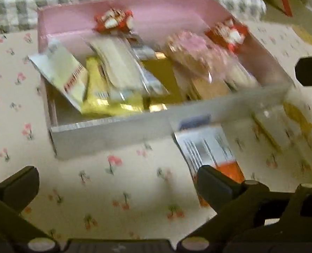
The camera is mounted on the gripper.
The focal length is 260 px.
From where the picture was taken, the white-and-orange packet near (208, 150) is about 23.6 centimeters away.
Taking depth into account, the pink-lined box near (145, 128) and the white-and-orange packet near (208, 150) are 6.3 centimeters apart.
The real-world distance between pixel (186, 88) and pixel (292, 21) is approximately 126.1 centimeters.
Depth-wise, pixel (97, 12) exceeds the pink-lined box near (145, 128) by 10.2 centimeters.
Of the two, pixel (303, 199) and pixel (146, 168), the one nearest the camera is pixel (303, 199).
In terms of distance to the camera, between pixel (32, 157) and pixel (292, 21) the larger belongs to pixel (292, 21).
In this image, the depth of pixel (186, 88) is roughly 29.4 centimeters.
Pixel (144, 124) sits 21.4 centimeters from the camera.
